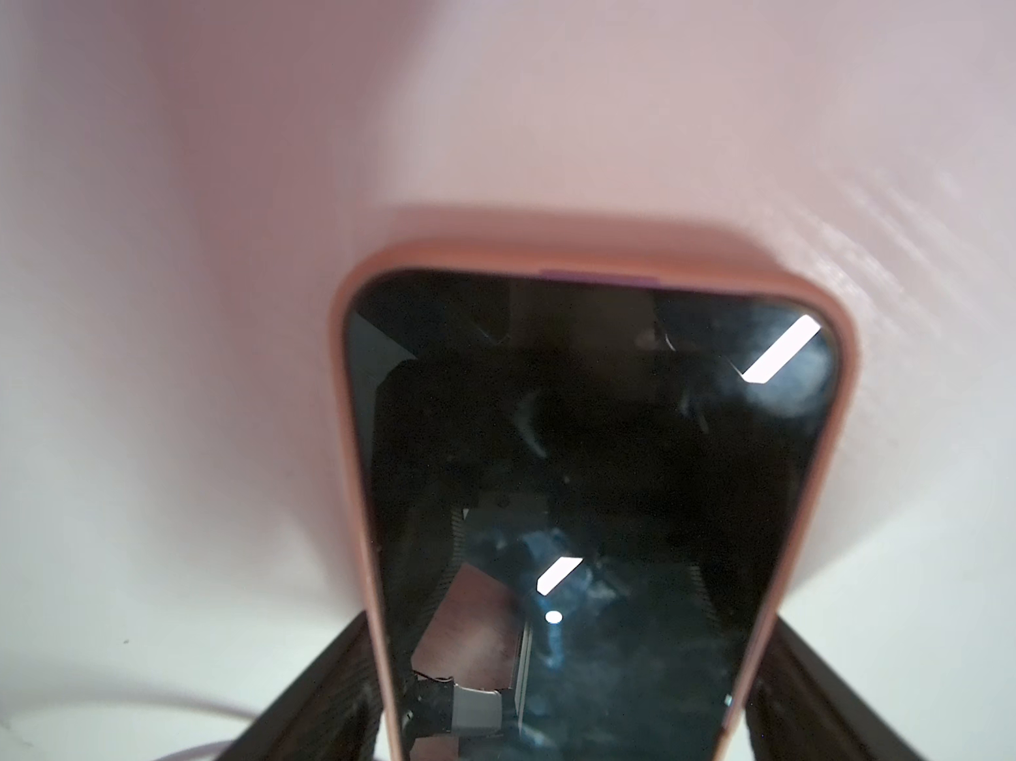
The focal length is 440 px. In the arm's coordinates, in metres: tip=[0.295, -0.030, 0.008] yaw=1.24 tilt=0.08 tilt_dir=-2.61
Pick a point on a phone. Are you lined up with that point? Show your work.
Phone: at (554, 672)
Going straight down, the gripper lands at: (560, 636)
Gap right in the picture ≈ 0.000 m
Gap up in the picture ≈ 0.009 m (measured in the arm's xy plane; from this camera angle, the point appears below the landing spot)
Picture right, in the arm's axes = (cos(yaw), sin(yaw)) = (cos(1.24), sin(1.24)) = (0.325, 0.946)
Picture up, in the arm's axes = (-sin(yaw), cos(yaw)) = (-0.946, 0.325)
Move = gap right × picture right + gap up × picture up = 0.000 × (0.325, 0.946) + 0.009 × (-0.946, 0.325) = (-0.009, 0.003) m
Goal = tip + move = (0.295, -0.030) + (-0.009, 0.003) = (0.286, -0.027) m
Distance to move = √((-0.009)² + 0.003²) = 0.009 m
Lined up (within 0.02 m)? 0.009 < 0.02, so yes
